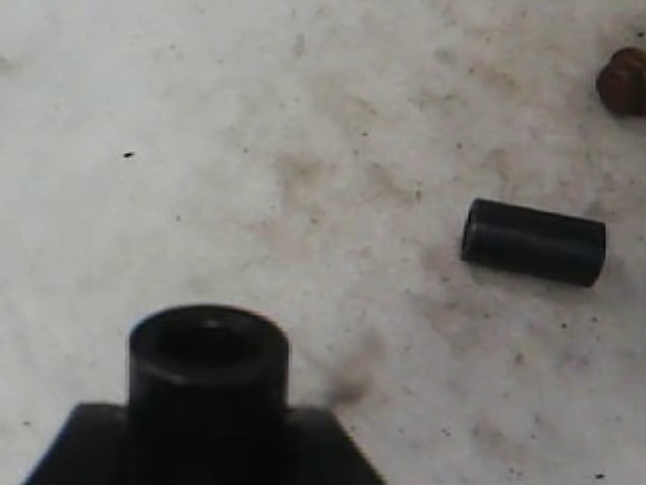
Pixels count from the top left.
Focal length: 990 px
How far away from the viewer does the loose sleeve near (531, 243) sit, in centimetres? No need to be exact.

approx. 26 cm

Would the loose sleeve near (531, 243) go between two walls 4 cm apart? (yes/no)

yes

